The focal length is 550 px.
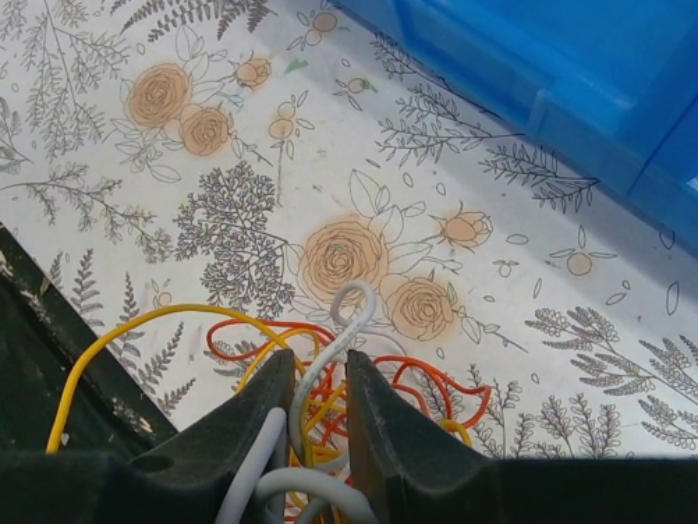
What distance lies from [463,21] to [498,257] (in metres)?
0.091

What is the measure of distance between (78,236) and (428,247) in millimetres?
186

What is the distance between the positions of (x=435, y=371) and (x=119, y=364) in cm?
15.7

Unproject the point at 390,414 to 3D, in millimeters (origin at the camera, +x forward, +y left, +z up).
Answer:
(96, -7, -27)

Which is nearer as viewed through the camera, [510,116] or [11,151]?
[510,116]

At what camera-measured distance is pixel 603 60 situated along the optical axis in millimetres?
239

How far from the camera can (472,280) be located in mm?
229

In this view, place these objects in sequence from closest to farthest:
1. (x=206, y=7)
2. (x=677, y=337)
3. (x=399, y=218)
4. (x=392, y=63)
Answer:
(x=677, y=337) < (x=399, y=218) < (x=392, y=63) < (x=206, y=7)

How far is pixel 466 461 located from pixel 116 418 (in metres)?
0.232

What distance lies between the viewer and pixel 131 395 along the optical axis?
261mm

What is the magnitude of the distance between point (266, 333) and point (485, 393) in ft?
0.313

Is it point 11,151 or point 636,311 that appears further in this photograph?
point 11,151

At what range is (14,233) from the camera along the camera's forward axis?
300 millimetres

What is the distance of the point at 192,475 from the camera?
6.6 centimetres

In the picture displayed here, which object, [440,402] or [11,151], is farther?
[11,151]

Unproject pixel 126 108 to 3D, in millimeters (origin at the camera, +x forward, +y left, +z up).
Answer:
(304, 124, 86)

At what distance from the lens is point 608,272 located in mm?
217

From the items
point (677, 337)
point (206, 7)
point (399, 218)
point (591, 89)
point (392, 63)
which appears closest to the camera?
point (591, 89)

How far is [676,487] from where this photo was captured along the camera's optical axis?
0.033m

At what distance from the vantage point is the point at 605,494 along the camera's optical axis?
0.032 m

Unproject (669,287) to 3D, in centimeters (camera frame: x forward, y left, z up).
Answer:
(21.0, -12.1, -1.0)

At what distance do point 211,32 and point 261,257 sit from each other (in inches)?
5.33

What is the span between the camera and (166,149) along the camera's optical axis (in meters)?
0.289
